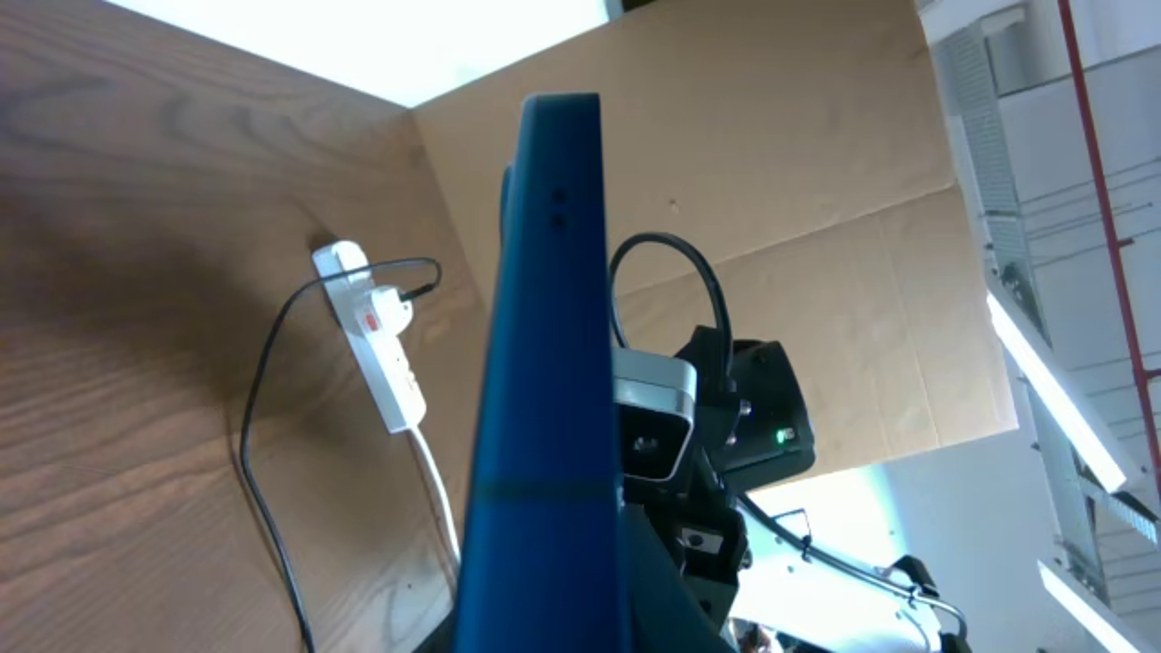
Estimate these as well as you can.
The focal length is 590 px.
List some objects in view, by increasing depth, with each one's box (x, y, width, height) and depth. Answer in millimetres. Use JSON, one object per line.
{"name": "white power strip", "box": [312, 241, 149, 323], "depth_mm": 585}
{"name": "white plug adapter", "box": [356, 287, 58, 49], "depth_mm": 590}
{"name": "brown cardboard sheet", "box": [415, 0, 539, 303], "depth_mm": 912}
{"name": "brown cardboard sheet", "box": [619, 189, 397, 284], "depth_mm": 946}

